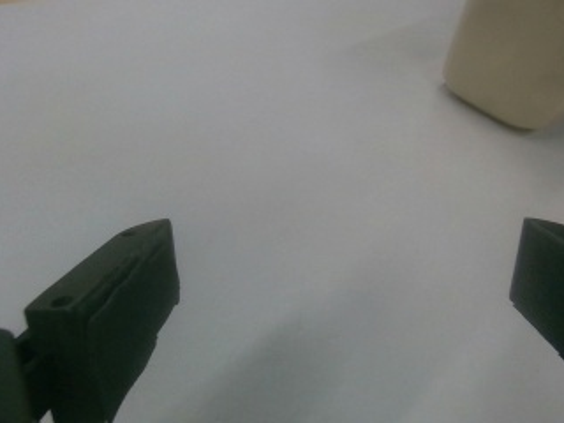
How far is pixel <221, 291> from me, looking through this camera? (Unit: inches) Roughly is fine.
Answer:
Its depth is about 6 in.
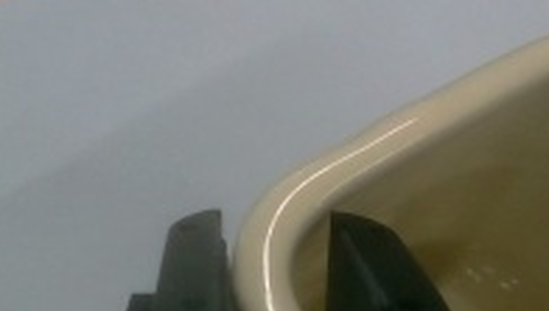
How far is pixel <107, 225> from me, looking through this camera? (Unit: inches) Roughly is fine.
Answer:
Its depth is about 8 in.
